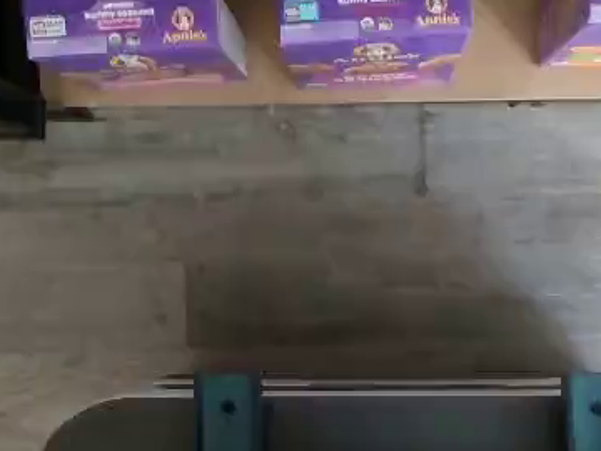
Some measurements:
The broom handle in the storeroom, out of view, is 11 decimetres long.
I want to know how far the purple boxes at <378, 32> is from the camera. 722mm
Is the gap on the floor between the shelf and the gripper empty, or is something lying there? Empty
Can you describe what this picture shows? A gripper with two teal fingers points over a grey wood-look floor towards a tan shelf edge holding purple Annie's boxes.
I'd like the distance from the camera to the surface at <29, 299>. 1023mm
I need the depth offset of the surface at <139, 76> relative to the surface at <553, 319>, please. -129mm
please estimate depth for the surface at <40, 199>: 1023mm
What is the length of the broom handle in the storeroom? The broom handle is 11 decimetres long.
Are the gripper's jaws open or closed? Open
